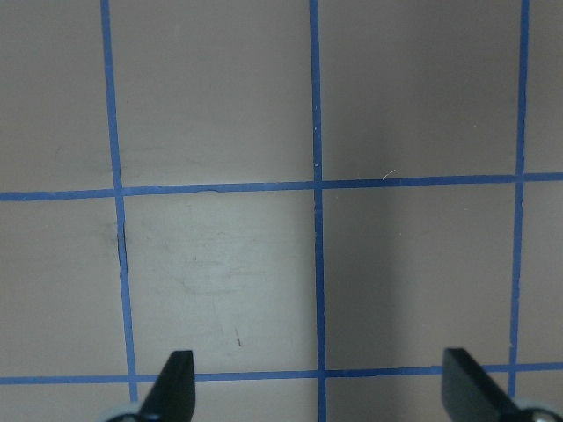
Can you tell me whether pixel (x=57, y=131) or pixel (x=498, y=392) is closer to the camera? pixel (x=498, y=392)
Give me the depth of pixel (x=264, y=406). In millimeters, please. Number only. 519
What's the distance from my viewpoint to pixel (x=543, y=263), in millimeters? Number only. 496
What distance separates pixel (x=17, y=361) from the camera, in millimeters? Number only. 515
What is the direct line distance between pixel (x=57, y=131) and pixel (x=264, y=406), in millimeters? Number only. 424
